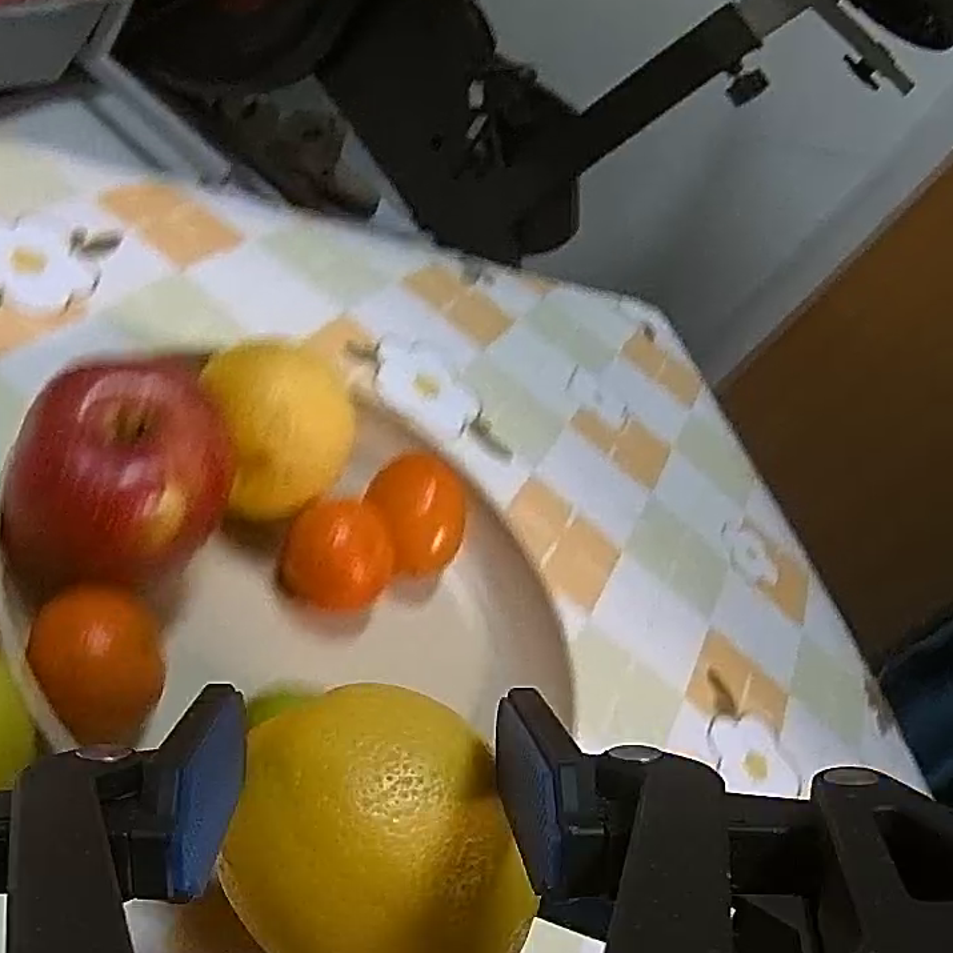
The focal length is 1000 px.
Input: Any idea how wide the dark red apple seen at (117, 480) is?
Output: It measures about 2.3 in.
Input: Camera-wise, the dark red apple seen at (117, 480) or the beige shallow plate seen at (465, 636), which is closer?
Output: The dark red apple is closer.
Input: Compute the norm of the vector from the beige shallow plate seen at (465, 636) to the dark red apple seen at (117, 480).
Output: I get 6.0 in.
